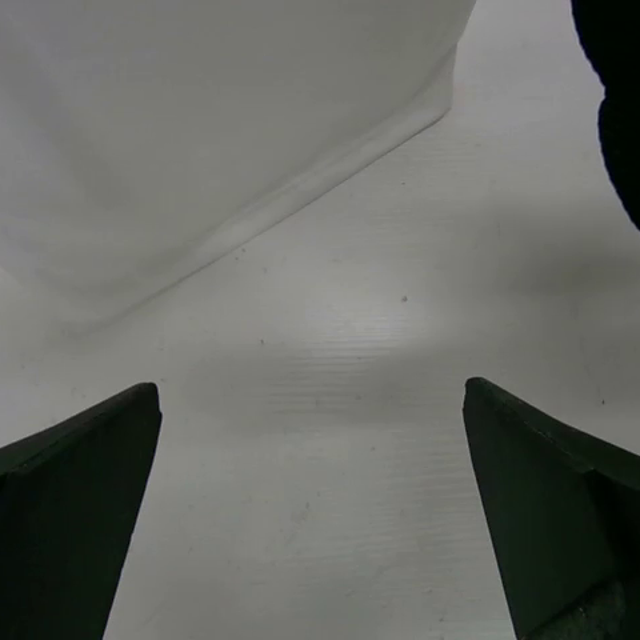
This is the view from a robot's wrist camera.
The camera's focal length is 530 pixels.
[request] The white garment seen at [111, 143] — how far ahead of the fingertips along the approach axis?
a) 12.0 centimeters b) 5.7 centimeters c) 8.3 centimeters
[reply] c
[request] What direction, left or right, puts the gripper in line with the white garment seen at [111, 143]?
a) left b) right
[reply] a
